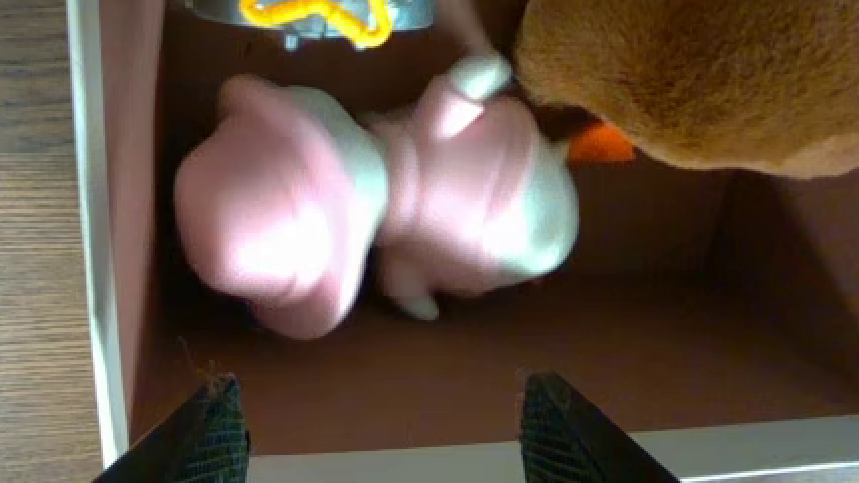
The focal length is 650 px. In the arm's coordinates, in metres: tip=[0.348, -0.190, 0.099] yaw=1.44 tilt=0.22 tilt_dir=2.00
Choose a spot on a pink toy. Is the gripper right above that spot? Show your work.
Pink toy: pixel (448, 187)
Where the gripper would land: (340, 250)
Offset right in the image ≈ 0.028 m
Offset up in the image ≈ 0.009 m
Image right, in the arm's axes = (cos(yaw), sin(yaw)) = (cos(1.44), sin(1.44)) = (0.130, 0.991)
Image up, in the arm's axes = (-sin(yaw), cos(yaw)) = (-0.991, 0.130)
Move = offset right × image right + offset up × image up = 0.028 × (0.130, 0.991) + 0.009 × (-0.991, 0.130) = (-0.005, 0.029) m
Goal = tip + move = (0.348, -0.190) + (-0.005, 0.029) = (0.343, -0.161) m
Length of the move = √((-0.005)² + 0.029²) = 0.029 m
Lined up (within 0.02 m)? 0.029 ≥ 0.02, so no
